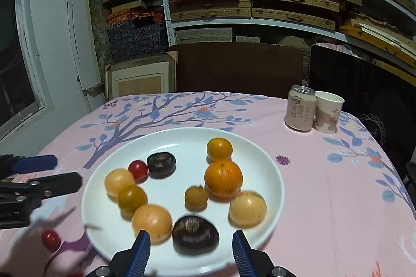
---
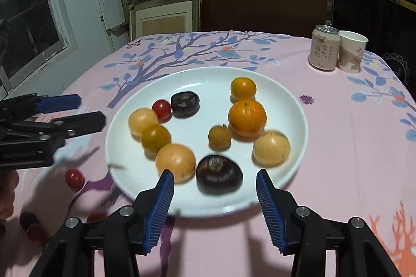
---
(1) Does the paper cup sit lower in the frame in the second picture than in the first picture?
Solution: no
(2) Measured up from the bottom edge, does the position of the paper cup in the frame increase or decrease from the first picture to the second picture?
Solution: increase
